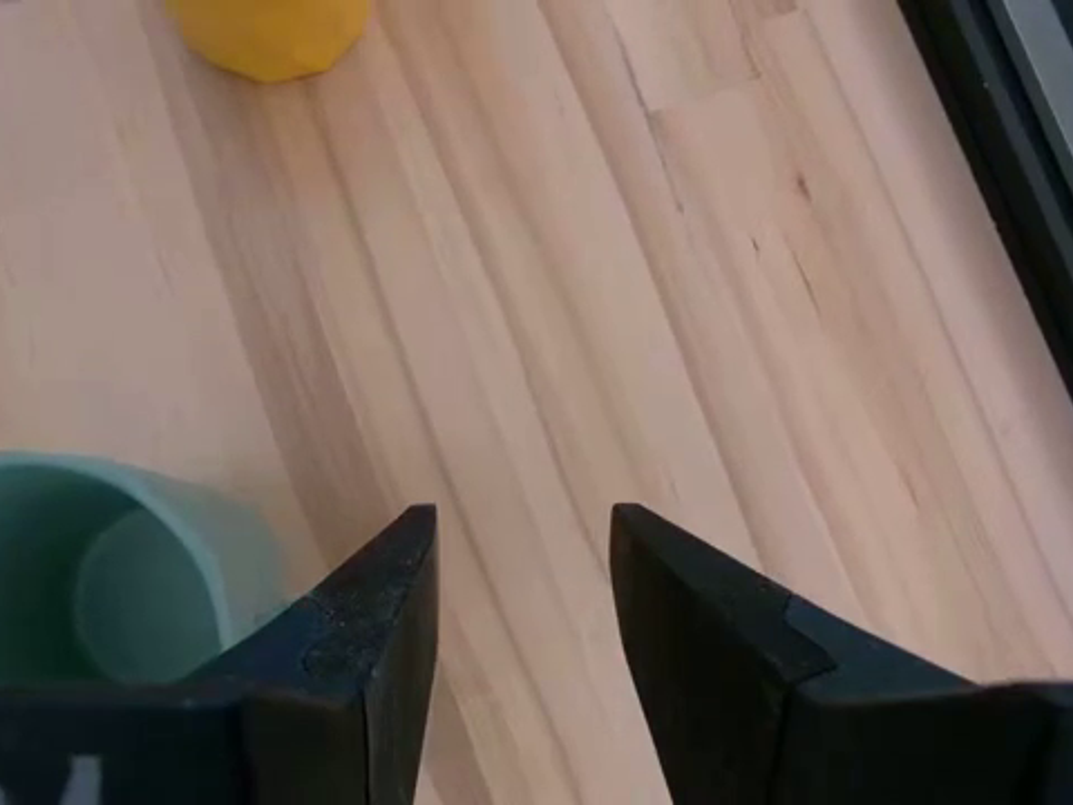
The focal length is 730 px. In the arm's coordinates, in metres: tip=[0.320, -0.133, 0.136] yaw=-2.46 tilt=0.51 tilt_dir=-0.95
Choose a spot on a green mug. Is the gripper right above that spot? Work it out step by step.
Green mug: pixel (54, 569)
Going straight down, the gripper lands at: (480, 523)
Offset right in the picture ≈ -0.131 m
Offset up in the picture ≈ -0.014 m
Picture right, in the arm's axes = (cos(yaw), sin(yaw)) = (cos(-2.46), sin(-2.46)) = (-0.777, -0.630)
Picture up, in the arm's axes = (-sin(yaw), cos(yaw)) = (0.630, -0.777)
Move = offset right * picture right + offset up * picture up = -0.131 * (-0.777, -0.630) + (-0.014) * (0.630, -0.777) = (0.093, 0.093) m
Target = tip + move = (0.320, -0.133) + (0.093, 0.093) = (0.413, -0.040) m
Length of the move = sqrt(0.093^2 + 0.093^2) = 0.132 m
Lined up (within 0.02 m)? 0.132 >= 0.02, so no
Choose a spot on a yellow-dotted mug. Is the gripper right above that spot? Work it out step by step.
Yellow-dotted mug: pixel (278, 41)
Going straight down, the gripper lands at: (480, 523)
Offset right in the picture ≈ -0.067 m
Offset up in the picture ≈ 0.155 m
Picture right, in the arm's axes = (cos(yaw), sin(yaw)) = (cos(-2.46), sin(-2.46)) = (-0.777, -0.630)
Picture up, in the arm's axes = (-sin(yaw), cos(yaw)) = (0.630, -0.777)
Move = offset right * picture right + offset up * picture up = -0.067 * (-0.777, -0.630) + 0.155 * (0.630, -0.777) = (0.150, -0.078) m
Target = tip + move = (0.320, -0.133) + (0.150, -0.078) = (0.470, -0.211) m
Length of the move = sqrt(0.150^2 + (-0.078)^2) = 0.169 m
Lined up (within 0.02 m)? 0.169 >= 0.02, so no
